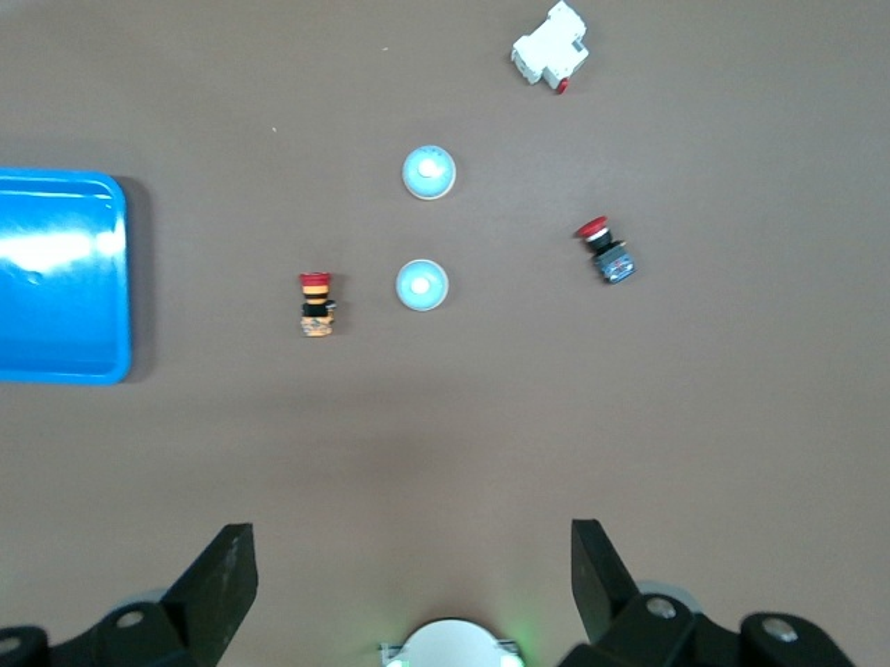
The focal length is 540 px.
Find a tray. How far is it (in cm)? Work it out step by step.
Position in the image: (63, 218)
Endpoints: (65, 171), (65, 382)
Apparent size = 382 - 171 = 211 px
Physical size ≈ 26.0 cm
Depth = focal length × physical size / apparent size = 540 × 26.0 / 211 = 66.5 cm
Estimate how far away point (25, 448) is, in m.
0.724
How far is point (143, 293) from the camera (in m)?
0.692
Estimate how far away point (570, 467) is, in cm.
70.6
